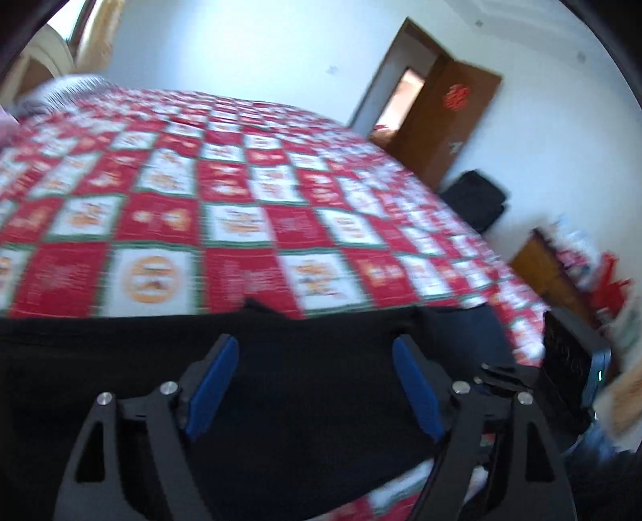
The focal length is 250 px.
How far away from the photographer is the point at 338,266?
0.29 m

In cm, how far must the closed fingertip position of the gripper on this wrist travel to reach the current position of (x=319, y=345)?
5.2

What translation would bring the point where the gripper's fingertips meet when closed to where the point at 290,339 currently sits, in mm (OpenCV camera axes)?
(-16, 12, 41)

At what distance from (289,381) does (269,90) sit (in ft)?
7.83

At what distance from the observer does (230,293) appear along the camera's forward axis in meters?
0.20

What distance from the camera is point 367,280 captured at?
0.28 m

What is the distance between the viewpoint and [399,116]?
12.424 ft

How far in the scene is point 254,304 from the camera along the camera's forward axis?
17.9cm

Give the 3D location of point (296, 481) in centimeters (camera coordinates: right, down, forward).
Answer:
(-1.0, 12.5, 10.8)

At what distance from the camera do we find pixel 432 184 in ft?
7.63

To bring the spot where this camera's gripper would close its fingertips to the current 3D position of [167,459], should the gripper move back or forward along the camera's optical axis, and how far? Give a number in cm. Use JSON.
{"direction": "back", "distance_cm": 9.0}

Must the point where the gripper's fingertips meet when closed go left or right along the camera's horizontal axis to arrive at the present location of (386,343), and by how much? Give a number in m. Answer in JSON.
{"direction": "right", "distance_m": 0.066}

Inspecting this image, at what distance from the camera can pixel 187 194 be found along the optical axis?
0.913 ft

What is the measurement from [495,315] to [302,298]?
0.32m

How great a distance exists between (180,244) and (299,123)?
2.927 feet

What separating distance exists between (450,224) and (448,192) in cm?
184.3

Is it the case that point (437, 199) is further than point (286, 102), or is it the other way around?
point (286, 102)

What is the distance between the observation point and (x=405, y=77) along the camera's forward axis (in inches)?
125.68

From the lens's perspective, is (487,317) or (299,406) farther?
(487,317)

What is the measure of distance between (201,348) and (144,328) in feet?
0.14

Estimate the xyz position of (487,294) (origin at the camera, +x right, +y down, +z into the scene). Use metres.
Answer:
(0.349, 0.042, 0.400)

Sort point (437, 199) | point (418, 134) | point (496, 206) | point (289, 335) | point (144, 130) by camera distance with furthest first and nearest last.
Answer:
1. point (418, 134)
2. point (496, 206)
3. point (437, 199)
4. point (144, 130)
5. point (289, 335)

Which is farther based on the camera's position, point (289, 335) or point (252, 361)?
point (289, 335)

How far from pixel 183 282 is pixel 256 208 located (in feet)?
0.54

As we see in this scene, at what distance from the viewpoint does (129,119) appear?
0.39 meters

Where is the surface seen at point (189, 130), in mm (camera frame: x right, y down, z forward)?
(-276, -320, 431)

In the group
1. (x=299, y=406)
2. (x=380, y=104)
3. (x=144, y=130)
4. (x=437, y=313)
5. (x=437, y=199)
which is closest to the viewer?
(x=299, y=406)
